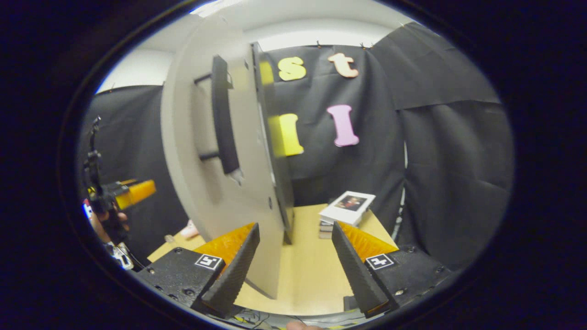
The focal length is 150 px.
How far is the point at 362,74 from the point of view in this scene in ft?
2.518

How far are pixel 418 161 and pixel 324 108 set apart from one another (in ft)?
2.355

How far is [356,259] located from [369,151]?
88.3cm

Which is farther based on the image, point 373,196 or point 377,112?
point 377,112

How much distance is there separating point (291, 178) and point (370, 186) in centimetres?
51.4

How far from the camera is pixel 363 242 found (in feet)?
0.320

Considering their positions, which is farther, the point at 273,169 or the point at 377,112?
the point at 377,112

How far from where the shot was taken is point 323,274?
0.353 metres

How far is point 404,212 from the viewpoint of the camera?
84.0 centimetres

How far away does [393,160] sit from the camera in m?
0.814

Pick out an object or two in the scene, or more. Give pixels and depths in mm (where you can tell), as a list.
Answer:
- pink-and-white plush toy (190, 229): 534 mm
- door (202, 183)

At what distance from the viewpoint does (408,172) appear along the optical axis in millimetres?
785

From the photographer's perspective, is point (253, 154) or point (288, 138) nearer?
point (253, 154)

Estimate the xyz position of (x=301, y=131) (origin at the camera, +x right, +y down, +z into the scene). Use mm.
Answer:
(39, -254, 852)

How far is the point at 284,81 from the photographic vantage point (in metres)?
0.854

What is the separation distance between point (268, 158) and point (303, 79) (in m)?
0.794

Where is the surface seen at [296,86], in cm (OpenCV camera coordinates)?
(1.0, -63.2, 85.6)

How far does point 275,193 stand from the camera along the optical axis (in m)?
0.469
